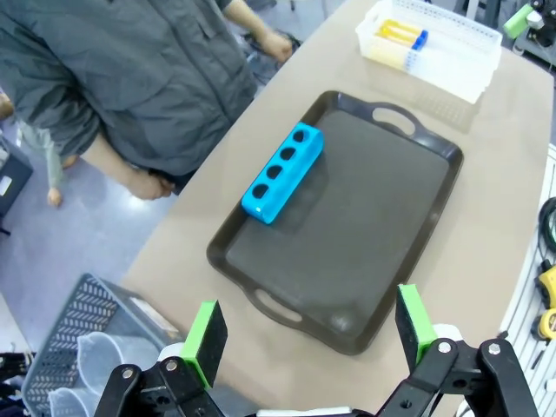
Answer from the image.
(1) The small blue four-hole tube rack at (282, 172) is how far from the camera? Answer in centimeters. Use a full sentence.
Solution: Relative to the camera, the small blue four-hole tube rack at (282, 172) sits at a depth of 47.8 cm.
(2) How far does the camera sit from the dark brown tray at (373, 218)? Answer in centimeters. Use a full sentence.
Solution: In camera coordinates, the dark brown tray at (373, 218) has a depth of 48.5 cm.
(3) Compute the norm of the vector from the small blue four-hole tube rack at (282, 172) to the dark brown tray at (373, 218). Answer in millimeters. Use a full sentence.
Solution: The vector from the small blue four-hole tube rack at (282, 172) to the dark brown tray at (373, 218) has a length of 161 mm.
